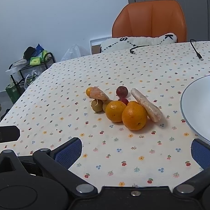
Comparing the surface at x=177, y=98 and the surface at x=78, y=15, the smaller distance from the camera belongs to the surface at x=177, y=98.
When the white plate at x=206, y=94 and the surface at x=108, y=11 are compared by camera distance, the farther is the surface at x=108, y=11.
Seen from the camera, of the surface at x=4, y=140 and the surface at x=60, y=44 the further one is the surface at x=60, y=44.
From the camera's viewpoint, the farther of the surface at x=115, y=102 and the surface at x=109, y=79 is the surface at x=109, y=79.
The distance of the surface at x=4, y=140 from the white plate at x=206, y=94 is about 13.0 inches.
